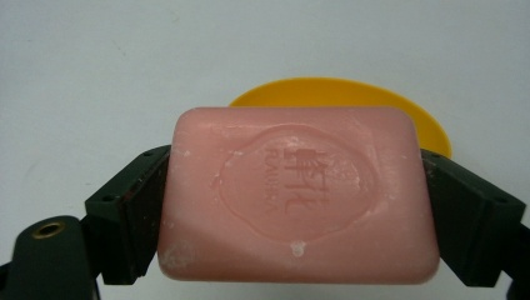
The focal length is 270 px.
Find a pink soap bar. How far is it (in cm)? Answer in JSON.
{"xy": [296, 204], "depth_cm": 7.3}
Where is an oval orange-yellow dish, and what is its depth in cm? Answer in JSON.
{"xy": [304, 90], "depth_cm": 17.5}
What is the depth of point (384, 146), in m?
0.078
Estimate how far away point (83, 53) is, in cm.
31.5
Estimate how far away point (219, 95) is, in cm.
25.2
